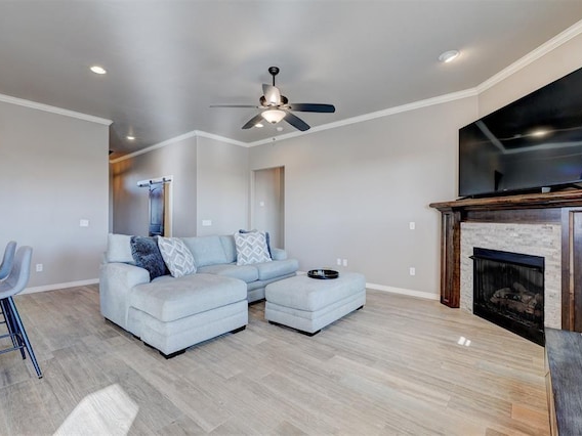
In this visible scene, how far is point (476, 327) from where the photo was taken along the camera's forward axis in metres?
2.97

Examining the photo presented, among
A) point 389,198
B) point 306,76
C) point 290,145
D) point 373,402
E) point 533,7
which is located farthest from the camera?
point 290,145

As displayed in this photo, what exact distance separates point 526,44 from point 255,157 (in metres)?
4.85

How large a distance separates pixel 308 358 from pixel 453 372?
1.08 meters

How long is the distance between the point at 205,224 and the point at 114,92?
2.67 meters

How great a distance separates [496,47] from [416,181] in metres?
1.81

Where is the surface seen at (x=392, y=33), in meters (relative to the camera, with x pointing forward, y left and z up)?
(2.58, -0.92, 1.67)

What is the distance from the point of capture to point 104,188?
5.13m

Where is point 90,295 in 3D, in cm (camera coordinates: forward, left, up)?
(427, 288, -111)

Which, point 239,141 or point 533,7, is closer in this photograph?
point 533,7

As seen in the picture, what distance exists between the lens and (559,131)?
2.42m

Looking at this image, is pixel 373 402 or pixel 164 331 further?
pixel 164 331

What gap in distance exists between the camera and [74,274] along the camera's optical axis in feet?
15.8

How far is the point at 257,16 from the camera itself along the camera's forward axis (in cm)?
240

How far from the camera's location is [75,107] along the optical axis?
4.55 meters

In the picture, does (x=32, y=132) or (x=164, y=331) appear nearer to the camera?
(x=164, y=331)

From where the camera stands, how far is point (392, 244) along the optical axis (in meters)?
4.40

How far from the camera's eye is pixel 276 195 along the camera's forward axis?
698 cm

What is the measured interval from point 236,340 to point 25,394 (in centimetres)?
143

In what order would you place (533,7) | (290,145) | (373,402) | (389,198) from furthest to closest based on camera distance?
(290,145) > (389,198) > (533,7) > (373,402)

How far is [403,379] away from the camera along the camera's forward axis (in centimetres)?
203

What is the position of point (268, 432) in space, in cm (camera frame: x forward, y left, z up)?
(154, 11, -114)

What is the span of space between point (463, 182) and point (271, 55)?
8.90 ft
